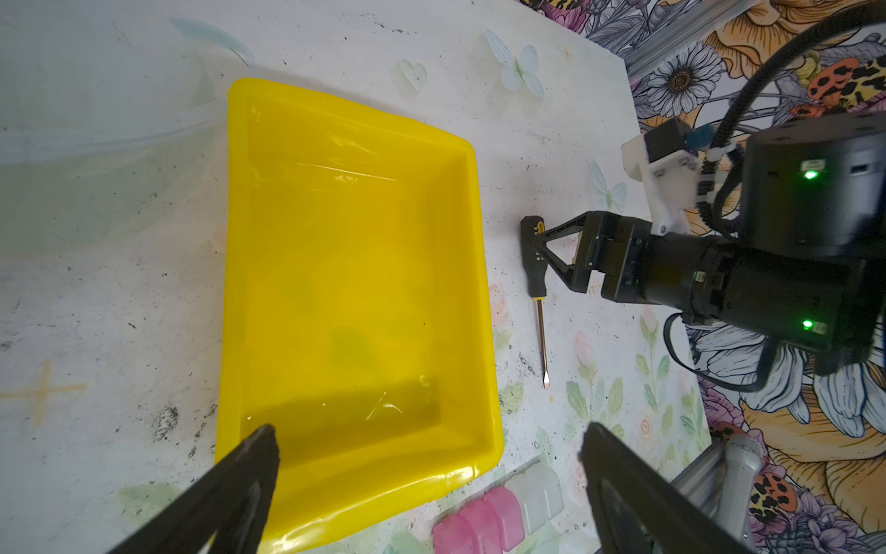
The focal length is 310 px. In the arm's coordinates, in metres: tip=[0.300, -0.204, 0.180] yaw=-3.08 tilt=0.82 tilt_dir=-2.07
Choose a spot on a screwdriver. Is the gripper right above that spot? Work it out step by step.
Screwdriver: pixel (533, 224)
Going straight down, the gripper lands at: (327, 381)
Error right in the picture ≈ 0.225 m
Error up in the picture ≈ 0.153 m
Picture right, in the arm's axes = (cos(yaw), sin(yaw)) = (cos(-3.08), sin(-3.08)) = (-0.998, -0.062)
Picture up, in the arm's axes = (-sin(yaw), cos(yaw)) = (0.062, -0.998)
Move = error right × picture right + error up × picture up = 0.225 × (-0.998, -0.062) + 0.153 × (0.062, -0.998) = (-0.215, -0.167) m
Target = tip + move = (0.300, -0.204) + (-0.215, -0.167) = (0.085, -0.371) m
Length of the move = √((-0.215)² + (-0.167)²) = 0.272 m
Lined up (within 0.02 m)? 0.272 ≥ 0.02, so no
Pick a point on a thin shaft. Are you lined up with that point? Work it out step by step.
Thin shaft: pixel (546, 379)
Going straight down, the gripper lands at: (327, 381)
Error right in the picture ≈ 0.247 m
Error up in the picture ≈ -0.015 m
Picture right, in the arm's axes = (cos(yaw), sin(yaw)) = (cos(-3.08), sin(-3.08)) = (-0.998, -0.062)
Picture up, in the arm's axes = (-sin(yaw), cos(yaw)) = (0.062, -0.998)
Move = error right × picture right + error up × picture up = 0.247 × (-0.998, -0.062) + (-0.015) × (0.062, -0.998) = (-0.247, 0.000) m
Target = tip + move = (0.300, -0.204) + (-0.247, 0.000) = (0.053, -0.204) m
Length of the move = √((-0.247)² + 0.000²) = 0.247 m
Lined up (within 0.02 m)? 0.247 ≥ 0.02, so no
